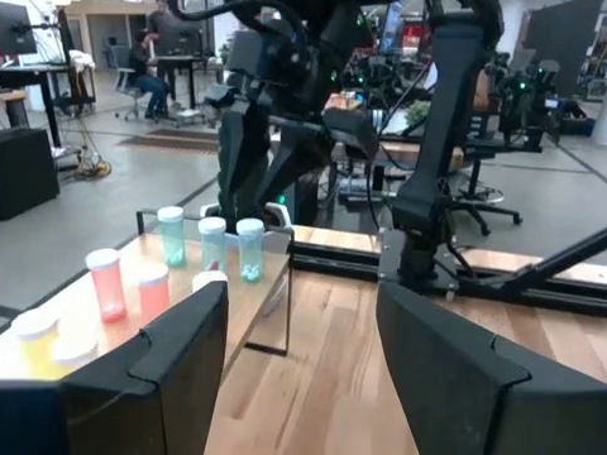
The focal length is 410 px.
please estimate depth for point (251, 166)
Approximately 20.5 in.
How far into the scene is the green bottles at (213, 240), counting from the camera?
Somewhere near 15.9 in.
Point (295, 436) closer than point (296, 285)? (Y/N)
Y
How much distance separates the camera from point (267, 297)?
Close to 15.8 in.
